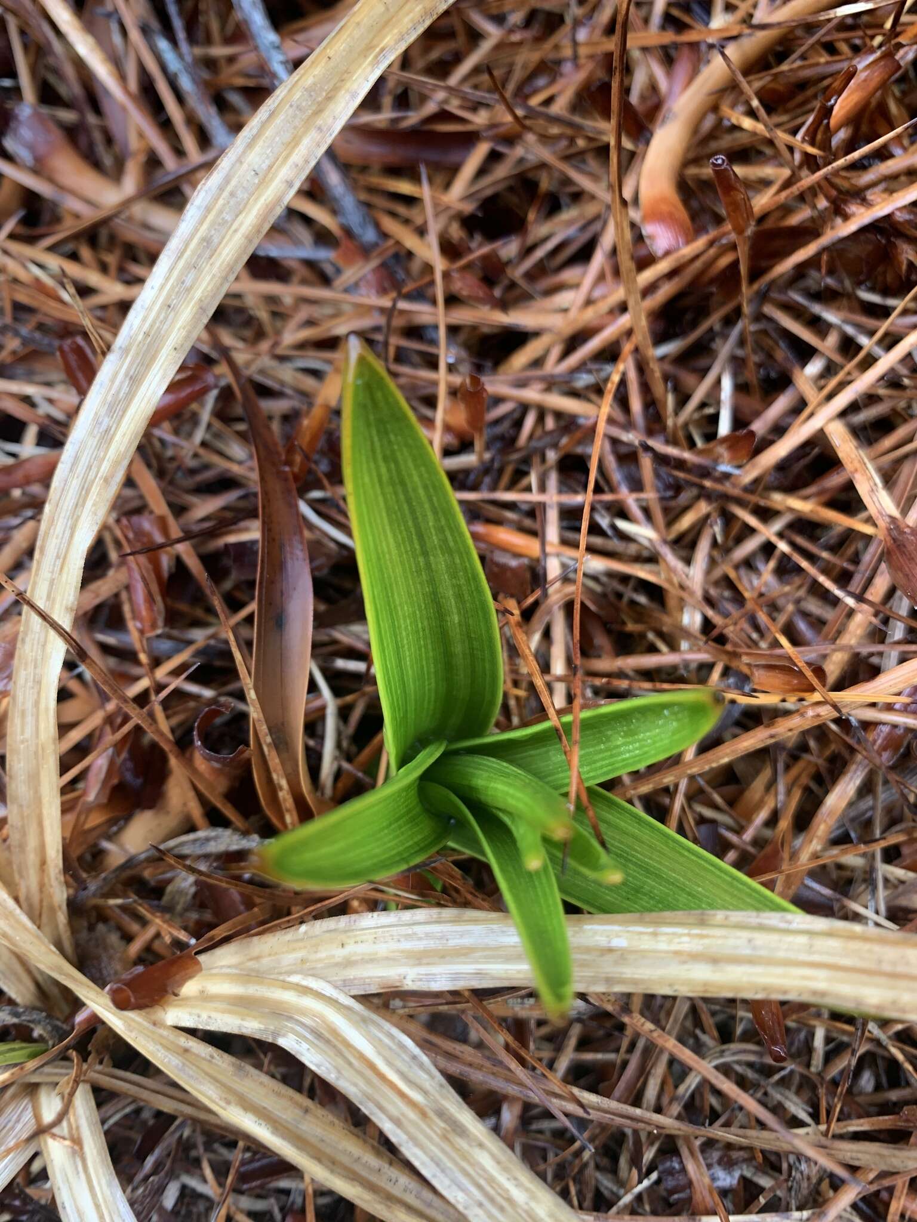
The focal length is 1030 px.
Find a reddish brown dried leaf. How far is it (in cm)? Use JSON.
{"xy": [402, 147], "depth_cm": 12.8}
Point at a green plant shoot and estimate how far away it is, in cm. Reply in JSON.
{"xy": [461, 718], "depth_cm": 10.2}
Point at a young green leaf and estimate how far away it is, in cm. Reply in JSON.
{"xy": [415, 571], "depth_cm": 9.8}
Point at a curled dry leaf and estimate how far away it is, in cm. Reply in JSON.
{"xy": [147, 570], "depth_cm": 11.7}
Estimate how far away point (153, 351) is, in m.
0.101
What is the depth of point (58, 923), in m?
0.106
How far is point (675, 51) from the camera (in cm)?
12.3
